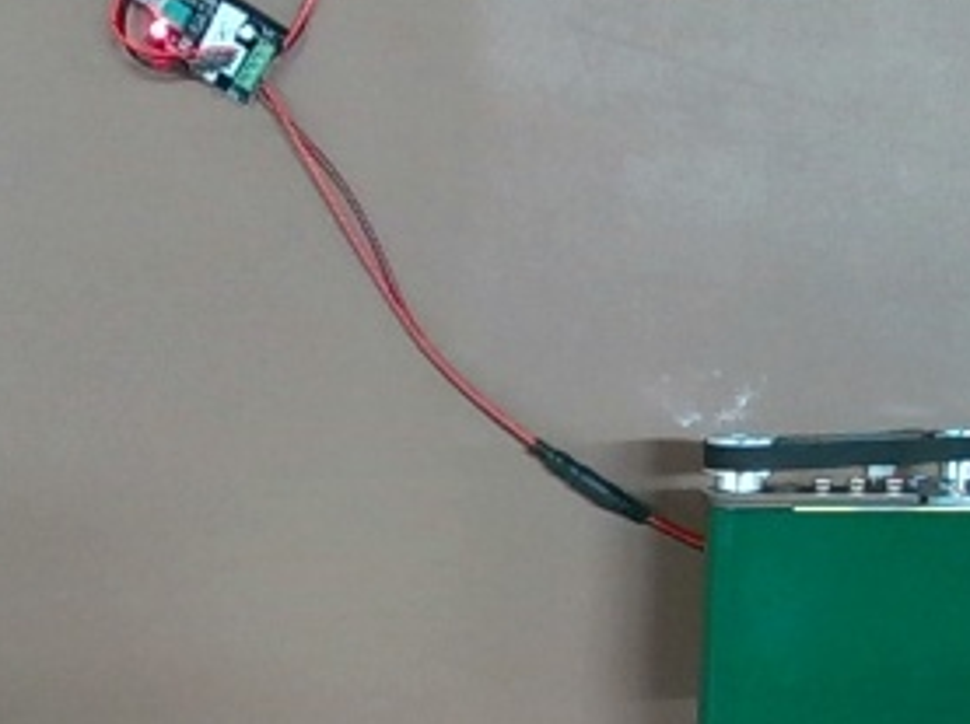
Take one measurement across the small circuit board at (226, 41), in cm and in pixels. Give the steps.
Actual size: about 5.1 cm
Endpoints: (160, 0), (267, 67)
Size in pixels = sqrt((267 - 160)^2 + (67 - 0)^2) = 126 px
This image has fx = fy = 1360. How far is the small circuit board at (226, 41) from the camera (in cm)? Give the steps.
Depth = focal length * actual size / size in pixels = 1360 * 5.1 / 126 = 55.0 cm
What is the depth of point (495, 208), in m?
0.58
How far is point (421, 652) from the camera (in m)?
0.61
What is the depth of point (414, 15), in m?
0.56
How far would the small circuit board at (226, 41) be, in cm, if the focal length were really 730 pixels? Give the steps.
Depth = focal length * actual size / size in pixels = 730 * 5.1 / 126 = 29.5 cm
